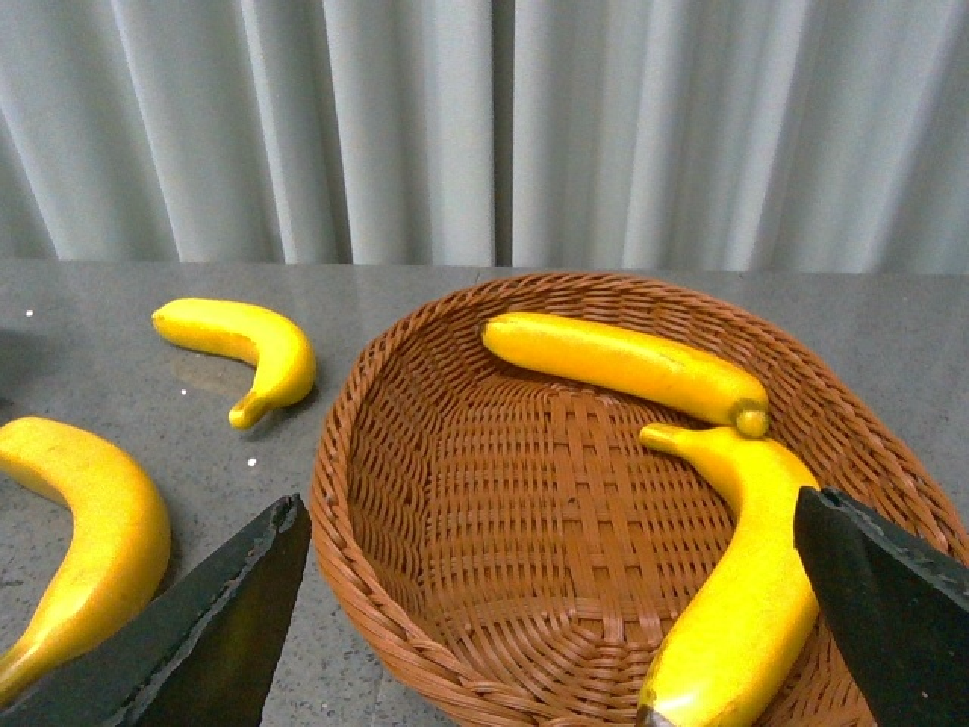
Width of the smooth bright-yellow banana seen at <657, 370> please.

3.9 centimeters, roughly.

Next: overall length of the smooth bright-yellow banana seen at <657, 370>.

It's 18.2 centimeters long.

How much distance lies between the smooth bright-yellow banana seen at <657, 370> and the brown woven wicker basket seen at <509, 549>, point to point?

About 14.8 centimeters, straight-line.

